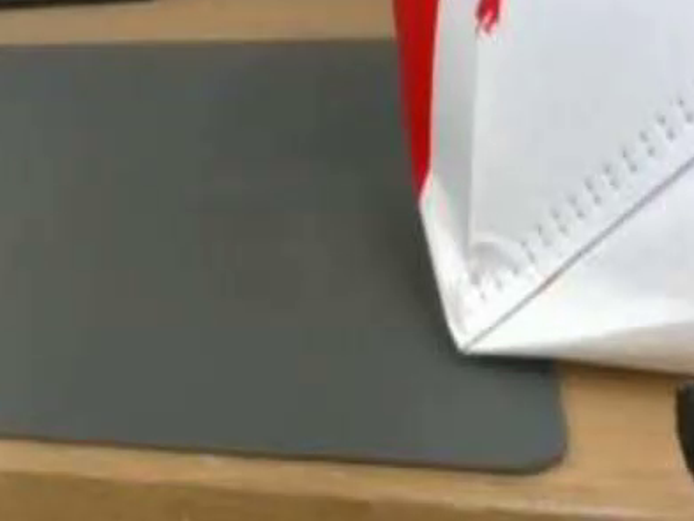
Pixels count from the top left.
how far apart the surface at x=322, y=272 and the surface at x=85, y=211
Roughly 4.3 inches in a straight line.

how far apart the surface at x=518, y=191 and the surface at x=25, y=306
Roughly 6.3 inches in a straight line.

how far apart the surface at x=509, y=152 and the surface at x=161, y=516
Roughly 4.5 inches in a straight line.

